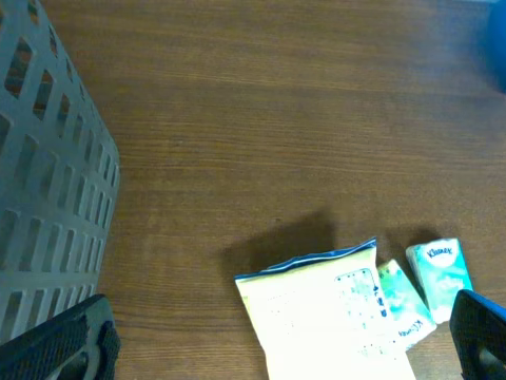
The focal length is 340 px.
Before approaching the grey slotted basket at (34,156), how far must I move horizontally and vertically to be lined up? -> left: 0.139 m / up: 0.007 m
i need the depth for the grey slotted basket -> 0.188 m
